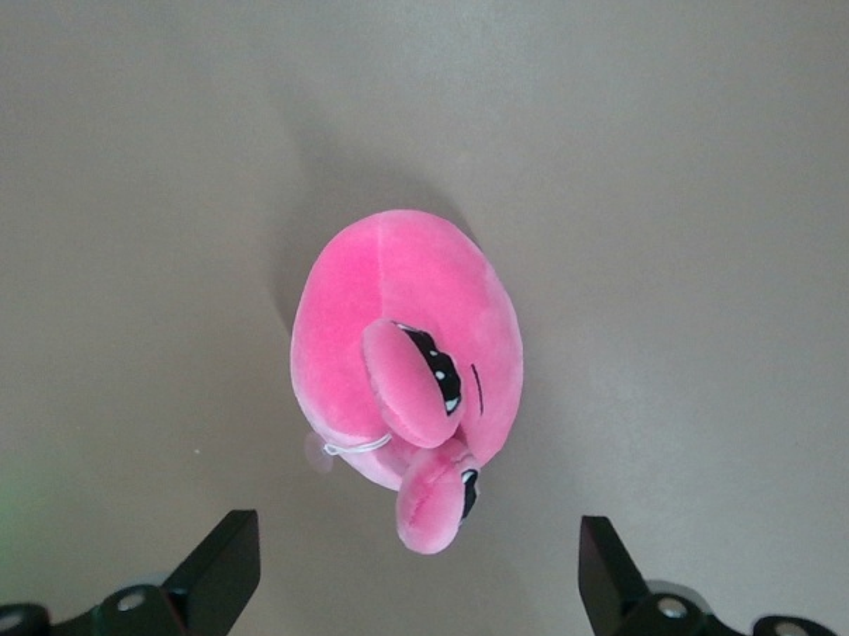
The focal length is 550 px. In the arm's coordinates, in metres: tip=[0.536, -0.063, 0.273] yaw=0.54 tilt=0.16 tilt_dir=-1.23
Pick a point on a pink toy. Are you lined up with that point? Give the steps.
Pink toy: pixel (408, 343)
Going straight down, the gripper lands at: (436, 433)
Offset right in the image ≈ -0.014 m
Offset up in the image ≈ 0.039 m
Image right, in the arm's axes = (cos(yaw), sin(yaw)) = (cos(0.54), sin(0.54)) = (0.858, 0.514)
Image up, in the arm's axes = (-sin(yaw), cos(yaw)) = (-0.514, 0.858)
Move = offset right × image right + offset up × image up = -0.014 × (0.858, 0.514) + 0.039 × (-0.514, 0.858) = (-0.032, 0.026) m
New position = tip + move = (0.536, -0.063) + (-0.032, 0.026) = (0.504, -0.037) m
Length of the move = √((-0.032)² + 0.026²) = 0.041 m
Lined up (within 0.02 m)? 0.041 ≥ 0.02, so no
